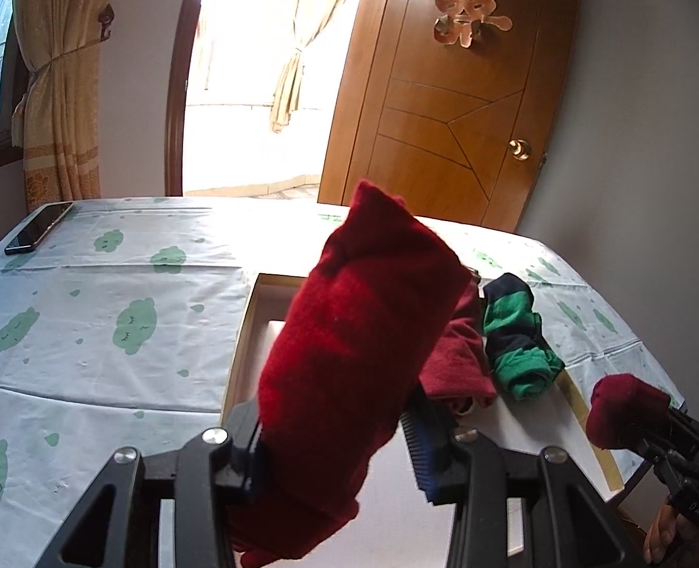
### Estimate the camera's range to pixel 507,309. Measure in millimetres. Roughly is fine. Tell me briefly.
From the lens, pixel 507,309 is about 286 mm away.

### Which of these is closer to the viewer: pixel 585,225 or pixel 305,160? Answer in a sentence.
Comparing pixel 585,225 and pixel 305,160, the smaller distance from the camera belongs to pixel 585,225.

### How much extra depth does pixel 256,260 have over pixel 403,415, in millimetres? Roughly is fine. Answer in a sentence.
The depth of pixel 256,260 exceeds that of pixel 403,415 by 256 mm.

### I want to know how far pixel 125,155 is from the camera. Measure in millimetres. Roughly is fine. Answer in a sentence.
From where the picture was taken, pixel 125,155 is about 735 mm away.

